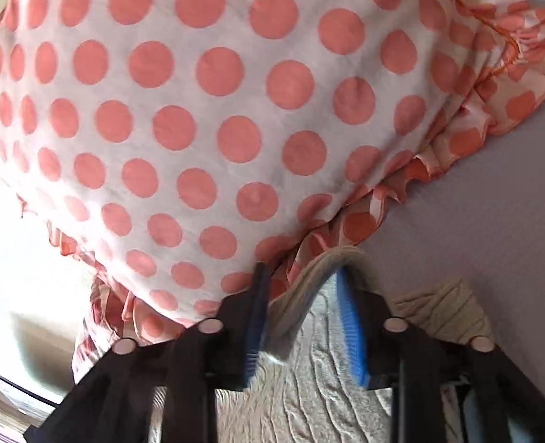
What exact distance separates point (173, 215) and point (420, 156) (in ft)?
0.59

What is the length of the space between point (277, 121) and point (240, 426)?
0.26m

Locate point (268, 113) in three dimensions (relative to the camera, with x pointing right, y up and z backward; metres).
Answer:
(-0.003, 0.062, -0.160)

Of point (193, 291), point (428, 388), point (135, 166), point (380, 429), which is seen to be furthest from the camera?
point (193, 291)

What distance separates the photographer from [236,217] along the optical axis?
0.20 m

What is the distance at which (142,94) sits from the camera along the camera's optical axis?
5.87 inches

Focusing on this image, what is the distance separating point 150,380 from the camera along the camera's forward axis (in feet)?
0.23

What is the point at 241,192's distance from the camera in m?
0.19

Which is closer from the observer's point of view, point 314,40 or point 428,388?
point 428,388

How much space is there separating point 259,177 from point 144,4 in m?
0.13

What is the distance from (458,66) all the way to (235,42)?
150 mm

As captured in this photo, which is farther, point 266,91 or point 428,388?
point 266,91

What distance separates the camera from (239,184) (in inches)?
7.21

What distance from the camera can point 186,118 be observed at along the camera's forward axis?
160 millimetres

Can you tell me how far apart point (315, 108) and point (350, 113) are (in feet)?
0.07

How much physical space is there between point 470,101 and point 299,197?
14.3 centimetres

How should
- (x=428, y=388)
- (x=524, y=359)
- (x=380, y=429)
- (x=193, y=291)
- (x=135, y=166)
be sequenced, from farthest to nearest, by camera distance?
(x=193, y=291)
(x=135, y=166)
(x=380, y=429)
(x=524, y=359)
(x=428, y=388)

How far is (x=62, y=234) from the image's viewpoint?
0.883ft

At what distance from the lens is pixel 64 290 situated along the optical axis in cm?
45.5

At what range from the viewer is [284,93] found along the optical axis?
0.15m

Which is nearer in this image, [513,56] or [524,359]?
[524,359]

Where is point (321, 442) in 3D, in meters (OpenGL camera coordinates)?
(0.027, -0.146, -0.148)

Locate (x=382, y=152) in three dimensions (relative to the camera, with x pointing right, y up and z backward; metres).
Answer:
(0.071, 0.044, -0.175)
